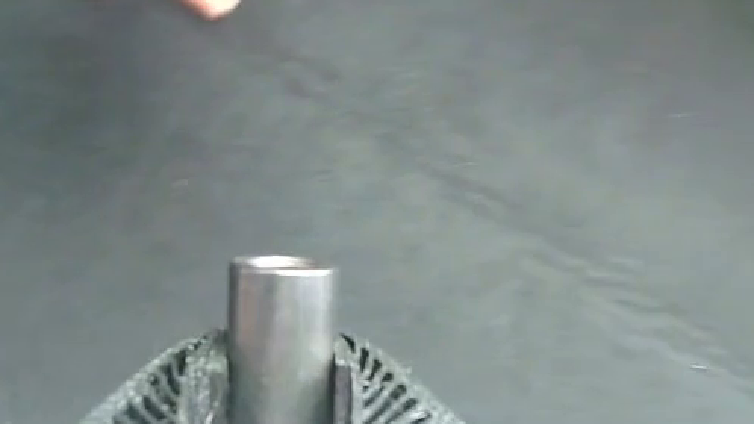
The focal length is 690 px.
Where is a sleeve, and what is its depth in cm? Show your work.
Location: (282, 305)
Opposite edges: (229, 367), (332, 370)
Span in pixels = sqrt((332 - 229)^2 + (370 - 367)^2) = 103 px
True span ≈ 1.8 cm
Depth = focal length * true span / span in pixels = 690 * 1.8 / 103 = 12.1 cm
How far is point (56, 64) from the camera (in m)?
0.234
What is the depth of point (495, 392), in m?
0.272
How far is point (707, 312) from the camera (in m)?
0.313
